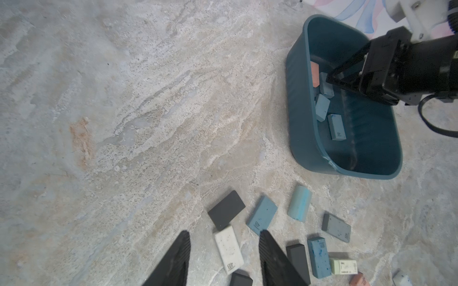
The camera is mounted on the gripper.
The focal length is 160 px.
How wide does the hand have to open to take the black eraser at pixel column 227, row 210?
2.6 cm

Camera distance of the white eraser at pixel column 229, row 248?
19.3 cm

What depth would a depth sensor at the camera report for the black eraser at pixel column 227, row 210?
20.2 cm

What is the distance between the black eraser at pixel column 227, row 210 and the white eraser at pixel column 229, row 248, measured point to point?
4.1 cm

